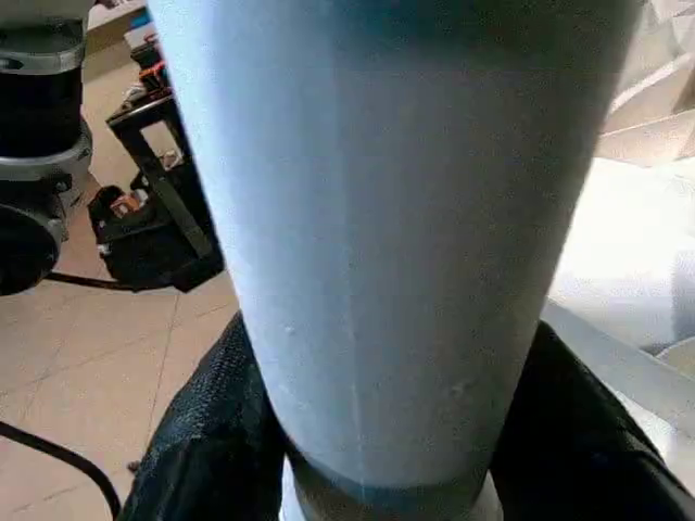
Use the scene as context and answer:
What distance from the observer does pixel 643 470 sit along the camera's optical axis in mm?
60

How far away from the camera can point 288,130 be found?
4.0 cm

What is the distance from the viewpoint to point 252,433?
0.069 m

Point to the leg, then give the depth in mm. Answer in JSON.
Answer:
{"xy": [401, 216], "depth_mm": 43}

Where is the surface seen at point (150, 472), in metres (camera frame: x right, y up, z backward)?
(-0.028, -0.030, -0.061)

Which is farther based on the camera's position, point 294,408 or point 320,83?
point 294,408

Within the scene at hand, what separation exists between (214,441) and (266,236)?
0.118ft

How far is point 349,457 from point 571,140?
0.054m

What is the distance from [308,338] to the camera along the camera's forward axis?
5.5 centimetres

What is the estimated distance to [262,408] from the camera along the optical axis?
73 millimetres

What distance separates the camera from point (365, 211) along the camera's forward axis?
43 millimetres

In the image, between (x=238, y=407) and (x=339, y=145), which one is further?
(x=238, y=407)

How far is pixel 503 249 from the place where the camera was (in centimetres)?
4.6

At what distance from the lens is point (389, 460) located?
6.6 centimetres

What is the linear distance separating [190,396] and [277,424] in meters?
0.016

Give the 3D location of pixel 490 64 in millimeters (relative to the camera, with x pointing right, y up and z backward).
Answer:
(12, 17, -35)
